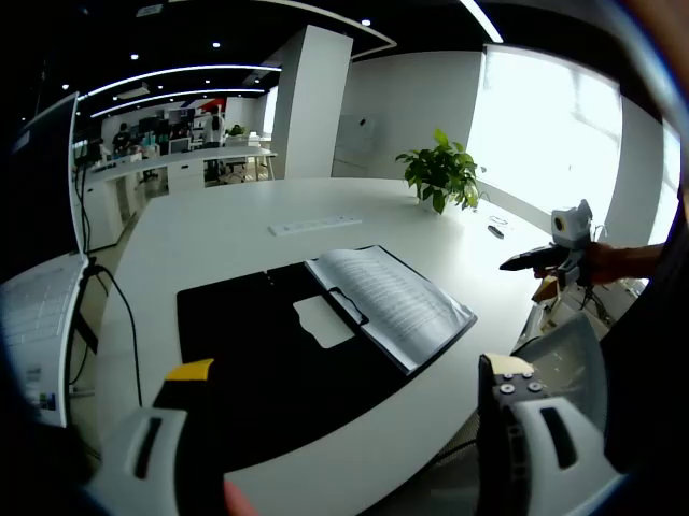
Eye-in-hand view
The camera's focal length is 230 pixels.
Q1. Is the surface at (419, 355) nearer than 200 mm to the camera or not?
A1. No

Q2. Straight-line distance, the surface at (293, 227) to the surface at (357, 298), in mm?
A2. 332 mm

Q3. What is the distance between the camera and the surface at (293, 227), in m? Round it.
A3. 0.63 m

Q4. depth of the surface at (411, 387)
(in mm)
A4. 261 mm

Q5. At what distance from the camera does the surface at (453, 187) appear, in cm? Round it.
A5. 79 cm

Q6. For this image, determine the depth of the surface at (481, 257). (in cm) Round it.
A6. 65 cm

